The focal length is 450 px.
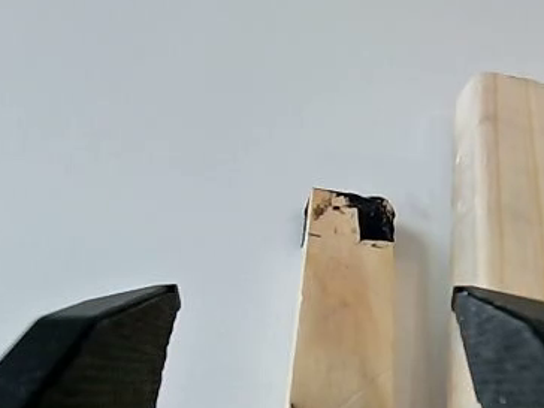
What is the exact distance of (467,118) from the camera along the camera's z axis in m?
0.16

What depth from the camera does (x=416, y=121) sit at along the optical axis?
175 mm

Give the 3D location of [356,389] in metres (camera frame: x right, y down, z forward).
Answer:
(0.020, 0.043, 0.100)

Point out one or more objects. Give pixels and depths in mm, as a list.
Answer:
- thin crossbar (338, 387): 100 mm

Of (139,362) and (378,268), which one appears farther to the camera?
(378,268)

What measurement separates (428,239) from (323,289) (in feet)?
0.15

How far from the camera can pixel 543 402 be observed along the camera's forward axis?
0.06 meters

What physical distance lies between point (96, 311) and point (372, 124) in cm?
12.9

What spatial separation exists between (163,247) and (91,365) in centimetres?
7.1

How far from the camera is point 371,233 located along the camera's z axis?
0.415ft

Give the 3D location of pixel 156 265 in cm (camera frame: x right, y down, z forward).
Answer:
(-3.3, 1.8, 13.0)

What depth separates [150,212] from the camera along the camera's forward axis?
14.1 centimetres

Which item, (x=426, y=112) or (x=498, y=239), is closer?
(x=498, y=239)

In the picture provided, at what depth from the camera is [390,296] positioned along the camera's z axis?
4.50 inches

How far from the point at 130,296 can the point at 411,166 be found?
112 millimetres

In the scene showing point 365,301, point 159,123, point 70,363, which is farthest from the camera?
point 159,123

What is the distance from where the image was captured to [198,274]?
12.8 cm

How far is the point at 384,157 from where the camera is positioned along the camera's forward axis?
0.16 metres
